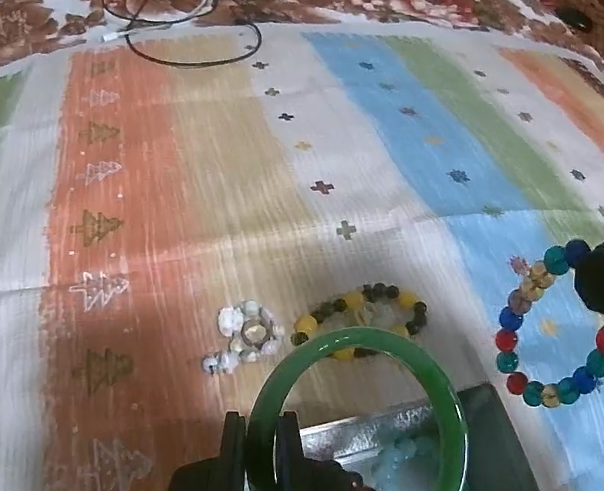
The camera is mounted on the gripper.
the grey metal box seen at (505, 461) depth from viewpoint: 0.208 m
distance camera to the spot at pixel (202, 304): 0.314 m
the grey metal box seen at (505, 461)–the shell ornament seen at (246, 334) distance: 0.177 m
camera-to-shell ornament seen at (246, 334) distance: 0.302 m
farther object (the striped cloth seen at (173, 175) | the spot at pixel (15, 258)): the striped cloth seen at (173, 175)
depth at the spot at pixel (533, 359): 0.309 m
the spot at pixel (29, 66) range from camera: 0.534 m
